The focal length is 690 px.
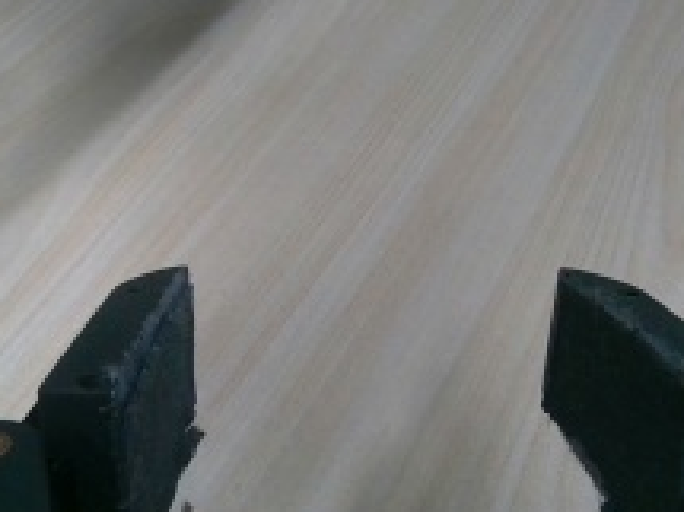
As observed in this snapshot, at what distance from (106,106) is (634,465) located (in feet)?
0.636

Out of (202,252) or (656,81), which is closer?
(202,252)

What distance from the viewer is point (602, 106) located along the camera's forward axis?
8.48 inches

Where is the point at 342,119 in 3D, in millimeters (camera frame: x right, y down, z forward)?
(0, -42, 216)

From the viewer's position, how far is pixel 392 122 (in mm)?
214

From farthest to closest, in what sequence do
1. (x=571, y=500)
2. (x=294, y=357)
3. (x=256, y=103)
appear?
(x=256, y=103) → (x=294, y=357) → (x=571, y=500)

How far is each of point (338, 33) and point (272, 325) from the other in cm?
11.7

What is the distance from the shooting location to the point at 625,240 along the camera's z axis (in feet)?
0.610

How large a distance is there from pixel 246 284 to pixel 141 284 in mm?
86

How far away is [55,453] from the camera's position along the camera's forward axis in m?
0.070

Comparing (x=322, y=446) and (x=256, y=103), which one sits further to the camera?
(x=256, y=103)

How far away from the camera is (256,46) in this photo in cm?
23.8

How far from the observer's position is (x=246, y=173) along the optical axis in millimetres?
204

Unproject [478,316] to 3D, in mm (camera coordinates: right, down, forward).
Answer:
(34, 15, 173)

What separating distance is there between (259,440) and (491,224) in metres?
0.085

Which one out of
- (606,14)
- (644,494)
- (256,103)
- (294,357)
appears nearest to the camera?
(644,494)

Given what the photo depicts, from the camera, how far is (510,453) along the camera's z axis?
15.3 centimetres

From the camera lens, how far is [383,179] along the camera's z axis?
0.659 ft

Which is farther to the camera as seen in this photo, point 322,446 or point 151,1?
point 151,1

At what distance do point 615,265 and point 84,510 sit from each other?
149mm

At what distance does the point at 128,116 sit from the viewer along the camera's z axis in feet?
0.721

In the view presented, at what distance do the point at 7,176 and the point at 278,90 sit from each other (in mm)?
88

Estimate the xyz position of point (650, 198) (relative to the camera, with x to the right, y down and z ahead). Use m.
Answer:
(0.085, -0.016, 0.194)
